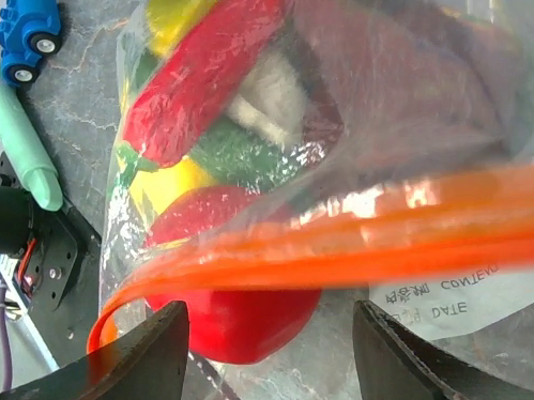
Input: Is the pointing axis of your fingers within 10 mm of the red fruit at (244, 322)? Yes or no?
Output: no
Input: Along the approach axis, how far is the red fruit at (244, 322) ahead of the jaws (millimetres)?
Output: 7 mm
